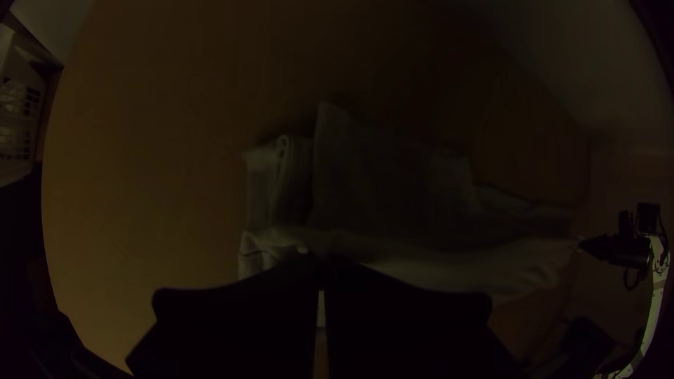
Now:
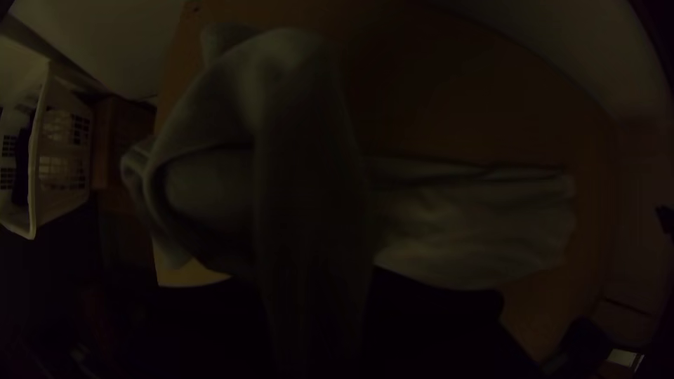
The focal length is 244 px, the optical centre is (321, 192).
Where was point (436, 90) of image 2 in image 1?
[321, 64]
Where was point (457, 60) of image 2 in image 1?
[366, 33]
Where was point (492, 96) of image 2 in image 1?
[411, 78]
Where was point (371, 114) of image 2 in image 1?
[226, 90]
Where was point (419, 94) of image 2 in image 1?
[295, 68]
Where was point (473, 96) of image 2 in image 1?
[379, 75]
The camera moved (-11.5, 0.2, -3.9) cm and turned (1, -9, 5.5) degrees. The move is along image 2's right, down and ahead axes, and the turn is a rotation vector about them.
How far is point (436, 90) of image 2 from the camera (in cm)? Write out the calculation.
Match in image 1: (321, 64)
Lens distortion: too large to triangulate
Depth by eye ≈ 24.8 cm
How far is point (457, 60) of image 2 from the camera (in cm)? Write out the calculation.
Match in image 1: (366, 33)
Lens distortion: too large to triangulate
Depth by eye ≈ 25.1 cm
